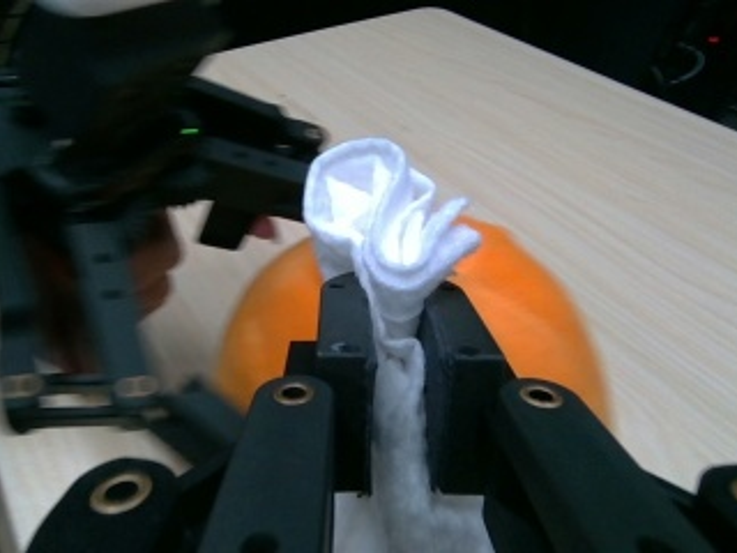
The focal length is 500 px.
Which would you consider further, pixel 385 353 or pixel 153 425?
pixel 153 425

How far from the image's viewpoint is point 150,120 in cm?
13.1

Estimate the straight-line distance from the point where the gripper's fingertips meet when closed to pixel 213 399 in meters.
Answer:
0.045

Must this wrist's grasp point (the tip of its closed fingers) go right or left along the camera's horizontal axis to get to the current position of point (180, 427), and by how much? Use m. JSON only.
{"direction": "left", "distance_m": 0.046}

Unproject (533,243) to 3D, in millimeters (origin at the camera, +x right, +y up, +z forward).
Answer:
(108, 22, 336)

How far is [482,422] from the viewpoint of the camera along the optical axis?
74mm

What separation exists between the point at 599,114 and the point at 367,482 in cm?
48.9

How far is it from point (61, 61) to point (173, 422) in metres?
0.081

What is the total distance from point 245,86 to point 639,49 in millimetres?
1333

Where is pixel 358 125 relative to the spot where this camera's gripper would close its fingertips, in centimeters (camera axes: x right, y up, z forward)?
(-1.1, 13.6, 31.6)

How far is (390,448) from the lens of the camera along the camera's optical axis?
84mm

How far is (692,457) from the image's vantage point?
23.7cm

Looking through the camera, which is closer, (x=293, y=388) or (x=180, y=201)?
(x=293, y=388)

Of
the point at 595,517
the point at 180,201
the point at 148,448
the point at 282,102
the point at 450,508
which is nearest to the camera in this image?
the point at 595,517

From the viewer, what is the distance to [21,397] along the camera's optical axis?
101 millimetres

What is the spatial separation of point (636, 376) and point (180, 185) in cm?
24.3

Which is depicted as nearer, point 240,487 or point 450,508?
point 240,487

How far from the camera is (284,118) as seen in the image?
0.560 feet

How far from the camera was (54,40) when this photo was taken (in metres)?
0.091

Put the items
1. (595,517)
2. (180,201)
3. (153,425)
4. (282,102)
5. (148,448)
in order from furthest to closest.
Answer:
(282,102) > (148,448) > (180,201) > (153,425) > (595,517)

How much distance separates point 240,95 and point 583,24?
1533mm

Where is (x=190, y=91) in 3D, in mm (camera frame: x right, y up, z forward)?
(-56, 58, 153)

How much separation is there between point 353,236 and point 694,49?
1823 millimetres

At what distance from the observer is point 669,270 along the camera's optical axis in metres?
0.328

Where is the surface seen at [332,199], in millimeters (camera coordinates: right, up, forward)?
(-8, 17, 107)

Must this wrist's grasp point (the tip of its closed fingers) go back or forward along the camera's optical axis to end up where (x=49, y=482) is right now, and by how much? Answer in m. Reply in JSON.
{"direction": "forward", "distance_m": 0.088}

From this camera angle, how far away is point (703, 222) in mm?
369
